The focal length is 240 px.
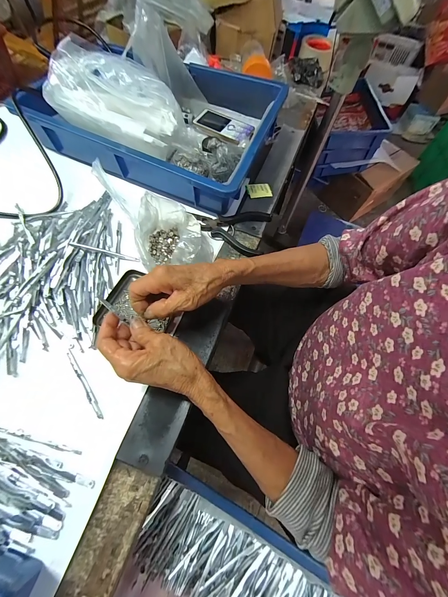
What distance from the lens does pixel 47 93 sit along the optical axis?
1.230 feet

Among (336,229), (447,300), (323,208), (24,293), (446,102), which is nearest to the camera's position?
(447,300)

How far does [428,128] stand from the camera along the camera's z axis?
1.829 metres

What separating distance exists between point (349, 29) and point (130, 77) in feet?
1.541

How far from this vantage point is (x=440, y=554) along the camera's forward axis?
0.470 ft

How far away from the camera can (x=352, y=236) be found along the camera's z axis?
31.7cm

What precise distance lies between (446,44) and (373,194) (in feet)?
4.636

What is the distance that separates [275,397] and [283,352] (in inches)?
3.48

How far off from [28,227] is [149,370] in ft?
1.137

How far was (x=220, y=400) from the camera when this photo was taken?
235mm

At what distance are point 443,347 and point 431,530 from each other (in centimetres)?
12.1

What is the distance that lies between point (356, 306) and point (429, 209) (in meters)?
0.112

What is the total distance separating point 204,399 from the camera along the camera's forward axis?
23.2 cm

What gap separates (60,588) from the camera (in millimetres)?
215

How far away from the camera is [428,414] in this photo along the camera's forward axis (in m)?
0.174

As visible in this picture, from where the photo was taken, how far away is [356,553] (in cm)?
17.8

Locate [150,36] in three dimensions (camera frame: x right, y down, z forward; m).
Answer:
(-0.128, -0.454, 0.409)

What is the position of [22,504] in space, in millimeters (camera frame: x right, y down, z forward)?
(-197, 201, 231)

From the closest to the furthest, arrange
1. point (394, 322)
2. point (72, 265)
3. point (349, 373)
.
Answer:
point (394, 322), point (349, 373), point (72, 265)

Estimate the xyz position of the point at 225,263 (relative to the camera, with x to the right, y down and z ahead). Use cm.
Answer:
(0.2, -4.2, 28.5)

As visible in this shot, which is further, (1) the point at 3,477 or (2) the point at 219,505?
(2) the point at 219,505

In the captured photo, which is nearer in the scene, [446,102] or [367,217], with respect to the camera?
[367,217]

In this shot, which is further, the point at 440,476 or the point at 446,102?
the point at 446,102
